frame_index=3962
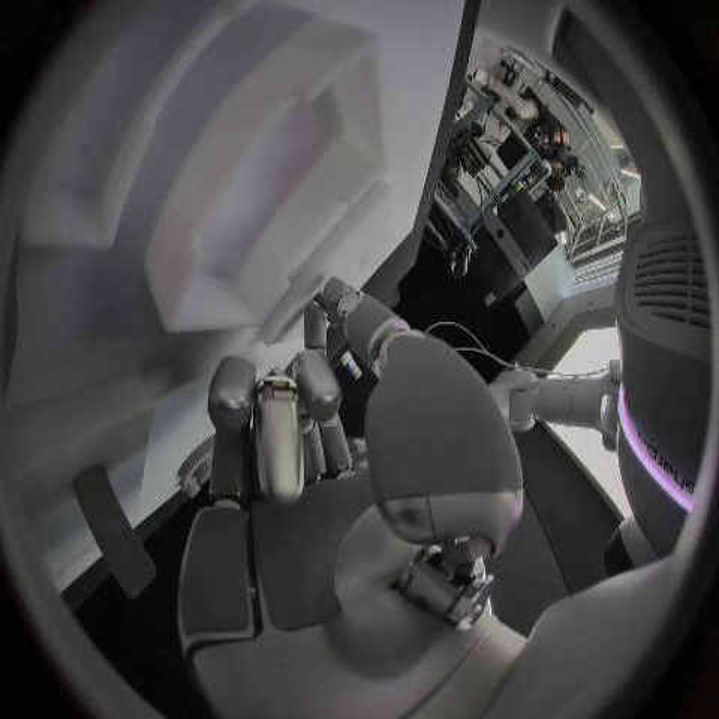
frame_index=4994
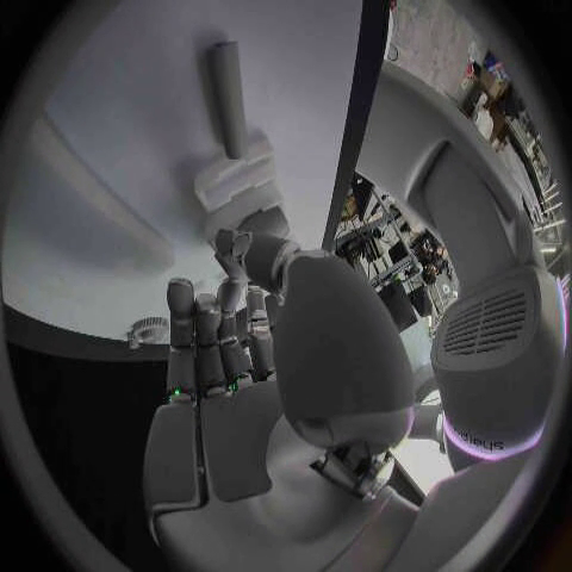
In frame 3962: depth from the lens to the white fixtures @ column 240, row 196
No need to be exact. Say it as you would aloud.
Four centimetres.

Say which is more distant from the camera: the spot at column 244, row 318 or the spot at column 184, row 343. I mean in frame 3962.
The spot at column 244, row 318.

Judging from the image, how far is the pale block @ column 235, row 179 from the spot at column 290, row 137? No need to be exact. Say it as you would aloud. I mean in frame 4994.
Five centimetres.

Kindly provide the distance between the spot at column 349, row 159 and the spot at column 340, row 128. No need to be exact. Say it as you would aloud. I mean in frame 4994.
Four centimetres.

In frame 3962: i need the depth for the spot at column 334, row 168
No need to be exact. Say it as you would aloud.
Six centimetres.

